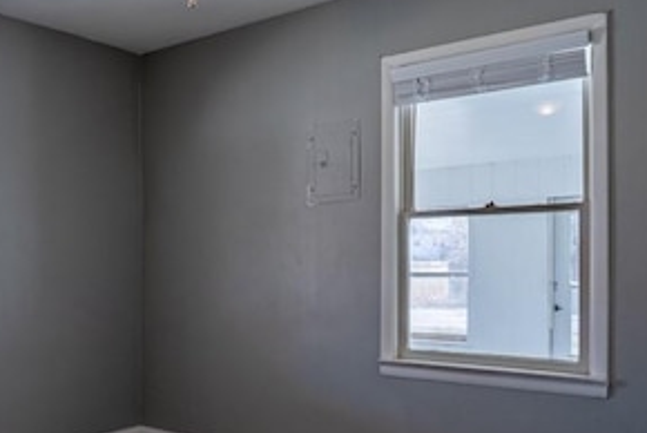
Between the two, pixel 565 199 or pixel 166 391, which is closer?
pixel 565 199

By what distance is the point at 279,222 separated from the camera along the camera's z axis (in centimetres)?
410

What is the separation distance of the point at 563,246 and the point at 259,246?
5.25ft

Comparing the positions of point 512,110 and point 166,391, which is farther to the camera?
point 166,391

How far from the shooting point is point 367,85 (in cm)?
387

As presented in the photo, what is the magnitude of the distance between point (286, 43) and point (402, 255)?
4.53 feet

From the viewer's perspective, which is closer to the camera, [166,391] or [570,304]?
[570,304]

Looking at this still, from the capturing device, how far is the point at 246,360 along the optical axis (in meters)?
4.15

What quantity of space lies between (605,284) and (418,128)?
1.16 m

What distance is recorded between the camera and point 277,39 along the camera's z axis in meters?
4.18

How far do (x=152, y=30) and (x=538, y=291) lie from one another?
259cm

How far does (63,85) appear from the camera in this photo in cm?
416

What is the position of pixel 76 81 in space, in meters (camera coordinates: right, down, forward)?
(-1.53, -0.84, 4.25)

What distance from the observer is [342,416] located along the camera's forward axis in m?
3.78

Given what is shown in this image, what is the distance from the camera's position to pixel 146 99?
15.4ft

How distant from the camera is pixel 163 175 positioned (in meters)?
4.57

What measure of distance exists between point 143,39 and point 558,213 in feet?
8.55

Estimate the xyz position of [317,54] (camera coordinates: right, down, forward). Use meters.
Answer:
(-0.06, -0.87, 4.03)

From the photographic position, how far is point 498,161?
3.60m

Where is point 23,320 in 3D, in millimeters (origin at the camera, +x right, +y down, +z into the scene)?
(-1734, 594, 3812)

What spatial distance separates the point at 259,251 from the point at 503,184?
137 cm
